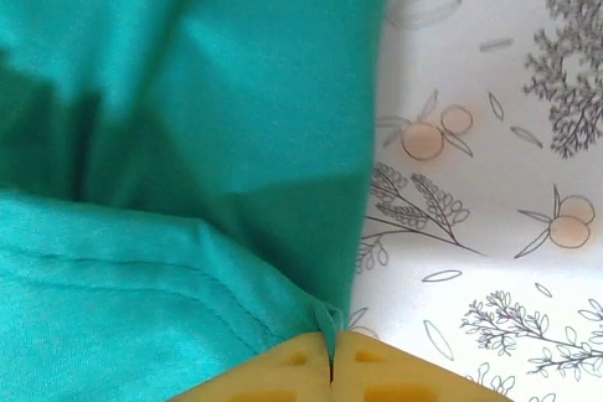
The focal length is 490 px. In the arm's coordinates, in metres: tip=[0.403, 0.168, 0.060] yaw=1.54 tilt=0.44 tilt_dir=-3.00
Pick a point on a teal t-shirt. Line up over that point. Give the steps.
Teal t-shirt: pixel (150, 45)
Where the gripper would land: (339, 301)
Error right in the image ≈ -0.049 m
Error up in the image ≈ 0.072 m
Image right, in the arm's axes = (cos(yaw), sin(yaw)) = (cos(1.54), sin(1.54)) = (0.031, 1.000)
Image up, in the arm's axes = (-sin(yaw), cos(yaw)) = (-1.000, 0.031)
Move = error right × image right + error up × image up = -0.049 × (0.031, 1.000) + 0.072 × (-1.000, 0.031) = (-0.074, -0.047) m
Target = tip + move = (0.403, 0.168) + (-0.074, -0.047) = (0.329, 0.121) m
Distance to move = √((-0.074)² + (-0.047)²) = 0.088 m
Lined up before the move (within 0.02 m)? 0.088 ≥ 0.02, so no
